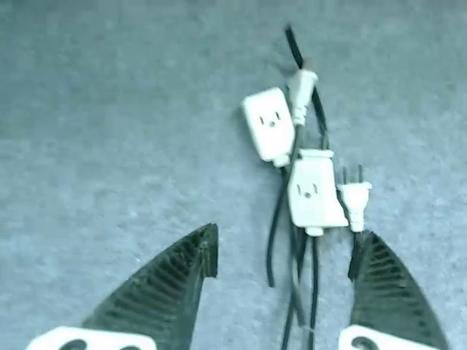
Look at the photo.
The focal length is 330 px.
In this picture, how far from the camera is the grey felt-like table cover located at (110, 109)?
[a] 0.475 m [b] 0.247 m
[b] 0.247 m
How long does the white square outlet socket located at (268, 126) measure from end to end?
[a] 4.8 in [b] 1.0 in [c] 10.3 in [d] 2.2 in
[d] 2.2 in
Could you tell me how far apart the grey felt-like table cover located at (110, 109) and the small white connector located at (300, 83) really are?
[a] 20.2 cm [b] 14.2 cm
[b] 14.2 cm
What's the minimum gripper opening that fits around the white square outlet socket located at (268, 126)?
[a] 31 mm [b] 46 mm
[a] 31 mm
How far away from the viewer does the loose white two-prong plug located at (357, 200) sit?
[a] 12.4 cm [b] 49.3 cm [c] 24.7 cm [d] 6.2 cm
[c] 24.7 cm
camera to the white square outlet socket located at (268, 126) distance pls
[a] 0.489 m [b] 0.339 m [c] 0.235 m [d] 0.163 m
[c] 0.235 m
